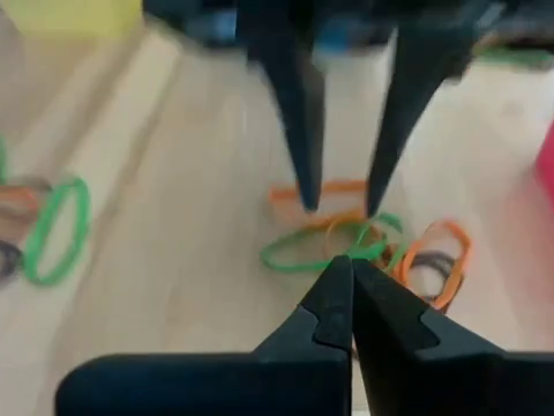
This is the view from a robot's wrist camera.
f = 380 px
[request] Given pixel [226, 198] and pixel [545, 75], return the one closer to the camera. Tell me briefly.
[reply] Pixel [226, 198] is nearer.
[request] Given pixel [319, 185] and pixel [487, 88], return the one closer to the camera. Tell me briefly.
[reply] Pixel [319, 185] is nearer.
[request] Given pixel [405, 319] and pixel [419, 191], return the one closer to the camera. Tell me briefly.
[reply] Pixel [405, 319] is nearer.
[request] How far from the camera would you say pixel [27, 125] is? Tell me briefly.
[reply] It's roughly 30.3 centimetres from the lens.
